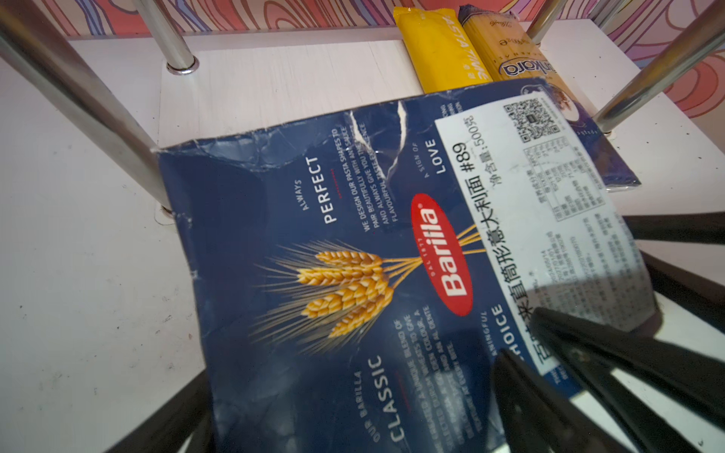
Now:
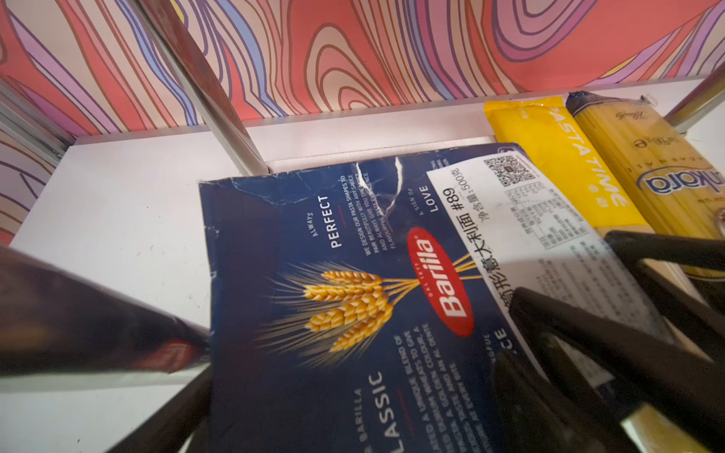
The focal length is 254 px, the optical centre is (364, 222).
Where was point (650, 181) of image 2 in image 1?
[506, 68]
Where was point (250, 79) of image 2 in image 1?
out of view
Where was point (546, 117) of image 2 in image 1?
[439, 21]
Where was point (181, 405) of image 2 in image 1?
on the gripper
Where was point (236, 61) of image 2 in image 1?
out of view
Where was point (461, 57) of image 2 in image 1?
out of view
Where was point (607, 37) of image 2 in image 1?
out of view
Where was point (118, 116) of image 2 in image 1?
out of view
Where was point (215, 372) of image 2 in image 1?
on the gripper
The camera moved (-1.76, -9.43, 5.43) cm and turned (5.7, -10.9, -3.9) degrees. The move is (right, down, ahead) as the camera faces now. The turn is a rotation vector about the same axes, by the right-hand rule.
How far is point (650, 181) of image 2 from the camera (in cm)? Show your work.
Same point in image 1: (506, 68)
Lens distortion: small, but non-square pixels can throw off triangulation
Estimated depth ≈ 22.1 cm
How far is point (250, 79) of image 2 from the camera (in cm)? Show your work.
Same point in image 1: out of view, so can't triangulate
Estimated depth ≈ 37.4 cm
